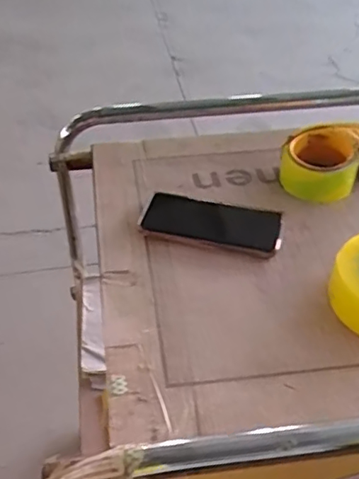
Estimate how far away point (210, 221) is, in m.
0.657
